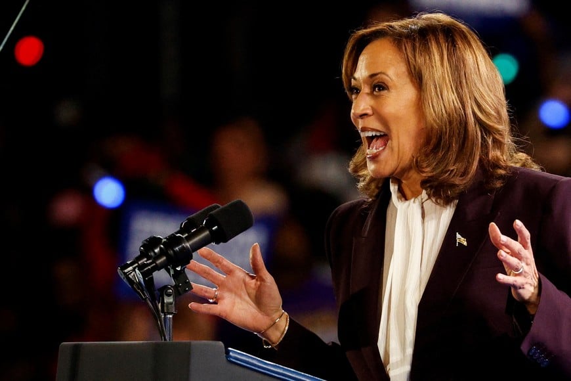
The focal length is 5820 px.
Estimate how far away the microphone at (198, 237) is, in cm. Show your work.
Edge pixels: (138, 267), (249, 209)
True span across the line of sight ≈ 16.8 cm
Span in the image = √((249 - 138)² + (267 - 209)²) = 125 px
Distance from the camera = focal length × true span / span in the image = 5820 × 16.8 / 125 = 782.2 cm
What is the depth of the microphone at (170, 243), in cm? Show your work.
Edge pixels: (120, 276), (221, 207)
True span across the line of sight ≈ 16.3 cm
Span in the image = √((221 - 120)² + (276 - 207)²) = 122 px
Distance from the camera = focal length × true span / span in the image = 5820 × 16.3 / 122 = 777.6 cm
